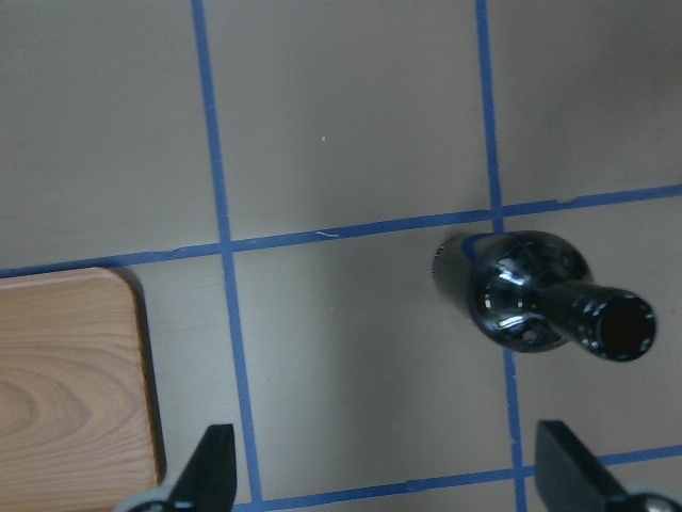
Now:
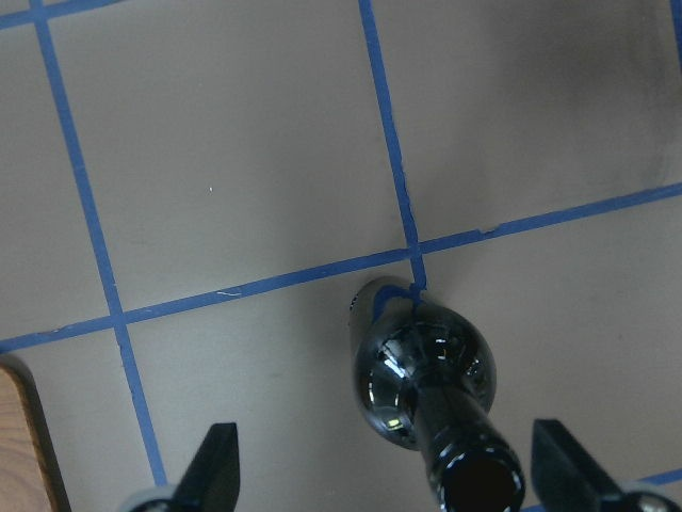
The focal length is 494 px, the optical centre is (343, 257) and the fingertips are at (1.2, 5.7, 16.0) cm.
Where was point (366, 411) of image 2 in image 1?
[480, 317]
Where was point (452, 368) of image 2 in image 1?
[566, 269]
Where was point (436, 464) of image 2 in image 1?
[582, 318]
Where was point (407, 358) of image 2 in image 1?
[522, 270]
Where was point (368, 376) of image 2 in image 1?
[484, 289]
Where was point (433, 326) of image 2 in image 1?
[542, 246]
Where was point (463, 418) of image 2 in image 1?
[592, 289]
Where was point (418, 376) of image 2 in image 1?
[535, 280]
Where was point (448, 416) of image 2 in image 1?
[578, 291]
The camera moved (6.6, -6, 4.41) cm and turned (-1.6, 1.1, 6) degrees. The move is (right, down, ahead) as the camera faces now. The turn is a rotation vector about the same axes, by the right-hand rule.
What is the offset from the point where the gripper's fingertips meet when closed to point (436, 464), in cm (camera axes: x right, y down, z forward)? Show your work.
In image 1: (582, 318)
Lens distortion: small
Corrected for the turn = (582, 318) rotated by (1.6, -1.1, -6) degrees = (574, 279)
Shift in y = 279 - 464 = -185 px
Pixels from centre = 279 - 257 = 22 px
Depth = (focal length * move down - pixels from centre * move ahead) / shift = (494 * (-6) - 22 * 4.41) / (-185) = (-2964 - 97.02) / (-185) = -3061.02 / (-185) = 16.5 cm
Right of the camera = (x - centre x) * depth / focal length = (436 - 343) * 16.5 / 494 = 3.1 cm
Down from the camera = (y - centre y) * depth / focal length = (464 - 257) * 16.5 / 494 = 6.9 cm
Offset = (right, down, depth) - fingertips = (3.1, 6.9, 16.5) - (1.2, 5.7, 16.0) = (1.9, 1.2, 0.5) cm
Is that point where the fingertips would close? maybe
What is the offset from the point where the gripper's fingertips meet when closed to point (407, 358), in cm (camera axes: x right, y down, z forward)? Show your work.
In image 1: (522, 270)
Lens distortion: small
Corrected for the turn = (522, 270) rotated by (1.6, -1.1, -6) degrees = (511, 238)
Shift in y = 238 - 358 = -120 px
Pixels from centre = 238 - 257 = -19 px
Depth = (focal length * move down - pixels from centre * move ahead) / shift = (494 * (-6) - (-19) * 4.41) / (-120) = (-2964 - (-83.79)) / (-120) = -2880.21 / (-120) = 24.0 cm
Right of the camera = (x - centre x) * depth / focal length = (407 - 343) * 24.0 / 494 = 3.1 cm
Down from the camera = (y - centre y) * depth / focal length = (358 - 257) * 24.0 / 494 = 4.9 cm
Offset = (right, down, depth) - fingertips = (3.1, 4.9, 24.0) - (1.2, 5.7, 16.0) = (1.9, -0.8, 8.0) cm
Is that point where the fingertips would close? no
